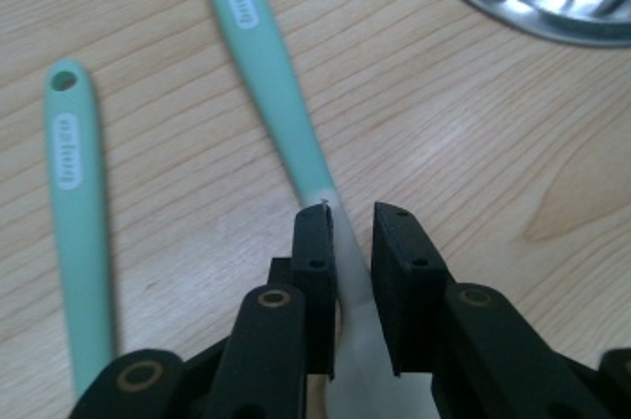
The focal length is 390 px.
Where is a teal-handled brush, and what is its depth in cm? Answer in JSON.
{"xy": [74, 133], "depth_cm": 11.4}
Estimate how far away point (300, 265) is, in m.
0.07
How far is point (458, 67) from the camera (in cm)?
13.5
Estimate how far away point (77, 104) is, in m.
0.12
